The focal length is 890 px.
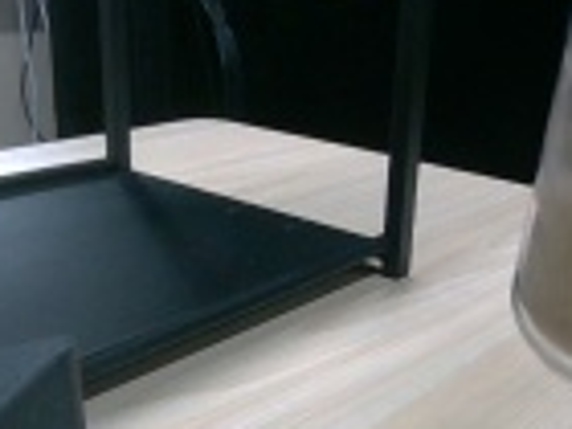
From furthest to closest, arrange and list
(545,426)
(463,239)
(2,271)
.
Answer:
(463,239)
(2,271)
(545,426)

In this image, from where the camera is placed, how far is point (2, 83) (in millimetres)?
1848

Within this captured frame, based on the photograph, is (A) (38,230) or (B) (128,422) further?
(A) (38,230)

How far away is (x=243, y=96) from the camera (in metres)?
1.53

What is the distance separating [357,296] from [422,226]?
0.11 m

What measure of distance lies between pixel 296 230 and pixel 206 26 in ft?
3.87

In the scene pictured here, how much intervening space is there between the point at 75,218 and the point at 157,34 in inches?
42.22

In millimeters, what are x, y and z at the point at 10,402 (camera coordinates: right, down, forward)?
(-25, 17, 85)

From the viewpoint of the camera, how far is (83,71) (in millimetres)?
1477

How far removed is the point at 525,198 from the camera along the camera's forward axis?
1.769 ft

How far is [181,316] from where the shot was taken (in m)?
0.32

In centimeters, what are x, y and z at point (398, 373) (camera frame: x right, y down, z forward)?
(4.1, 5.7, 31.3)

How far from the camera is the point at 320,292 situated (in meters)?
0.38

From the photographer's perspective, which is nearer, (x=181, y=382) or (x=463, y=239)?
(x=181, y=382)

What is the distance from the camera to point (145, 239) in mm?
406

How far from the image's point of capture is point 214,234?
0.41m

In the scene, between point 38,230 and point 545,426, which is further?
point 38,230

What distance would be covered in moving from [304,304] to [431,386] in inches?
3.25

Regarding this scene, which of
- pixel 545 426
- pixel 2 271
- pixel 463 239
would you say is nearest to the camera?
pixel 545 426

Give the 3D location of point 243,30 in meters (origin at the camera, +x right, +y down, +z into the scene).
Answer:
(-0.062, -0.294, 1.506)

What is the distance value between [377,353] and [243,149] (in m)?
0.32

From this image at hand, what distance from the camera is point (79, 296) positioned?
0.35m

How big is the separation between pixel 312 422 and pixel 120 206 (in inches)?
8.17
